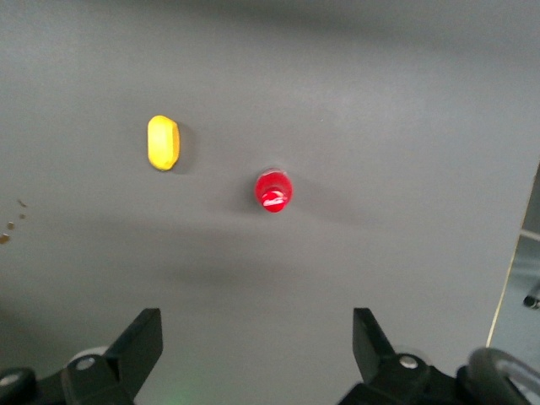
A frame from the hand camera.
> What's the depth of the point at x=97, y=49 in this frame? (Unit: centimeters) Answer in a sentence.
The point at x=97, y=49 lies at roughly 50.0 centimetres from the camera.
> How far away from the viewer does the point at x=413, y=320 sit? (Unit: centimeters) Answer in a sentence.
From the lens, the point at x=413, y=320 is about 59.5 centimetres away.
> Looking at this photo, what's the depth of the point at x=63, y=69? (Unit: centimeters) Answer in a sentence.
Judging by eye, the point at x=63, y=69 is 50.4 centimetres from the camera.
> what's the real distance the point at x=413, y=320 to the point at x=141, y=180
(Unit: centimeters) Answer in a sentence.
The point at x=141, y=180 lies at a distance from the point at x=413, y=320 of about 54.3 centimetres.
